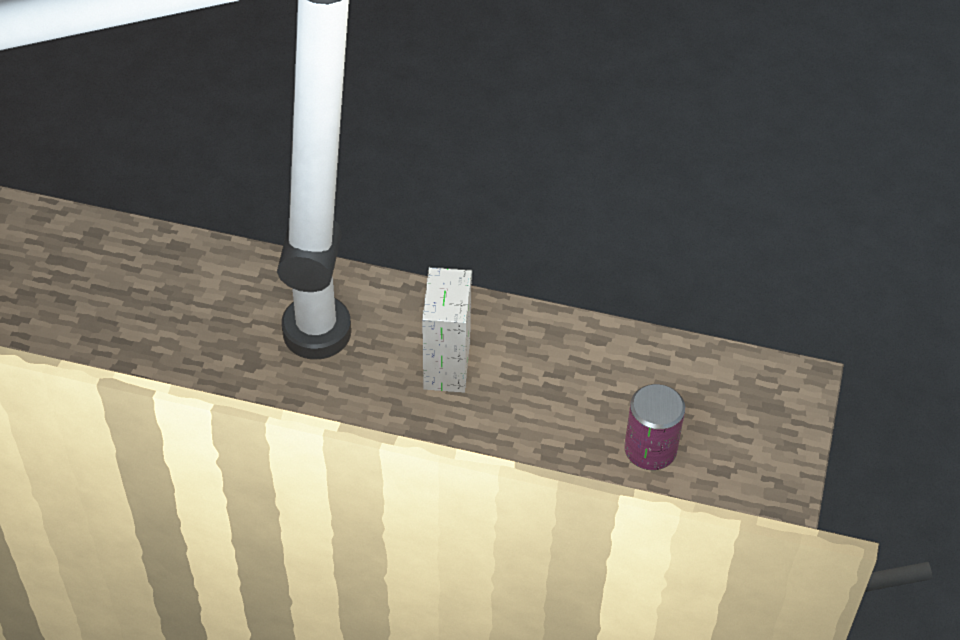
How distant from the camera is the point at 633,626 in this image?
188.1cm

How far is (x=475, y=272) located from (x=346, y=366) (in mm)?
941

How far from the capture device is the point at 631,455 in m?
2.43

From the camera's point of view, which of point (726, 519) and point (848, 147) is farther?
point (848, 147)

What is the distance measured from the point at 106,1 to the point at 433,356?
0.68 m

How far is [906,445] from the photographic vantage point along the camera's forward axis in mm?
3215

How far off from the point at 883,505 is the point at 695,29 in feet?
4.10

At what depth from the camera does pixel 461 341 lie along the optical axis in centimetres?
241.9

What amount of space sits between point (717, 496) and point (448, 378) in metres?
0.41

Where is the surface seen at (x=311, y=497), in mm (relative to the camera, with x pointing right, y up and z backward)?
(-176, -186, -1842)

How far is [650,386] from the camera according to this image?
2.39 m

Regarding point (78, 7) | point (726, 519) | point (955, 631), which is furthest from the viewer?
point (955, 631)

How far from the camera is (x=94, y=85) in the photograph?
374.6 cm

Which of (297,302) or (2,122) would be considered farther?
(2,122)

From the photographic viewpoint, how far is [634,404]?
2372 mm

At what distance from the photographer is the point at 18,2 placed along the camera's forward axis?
83.35 inches

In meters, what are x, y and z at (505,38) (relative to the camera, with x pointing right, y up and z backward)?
(0.056, 0.616, -3.856)
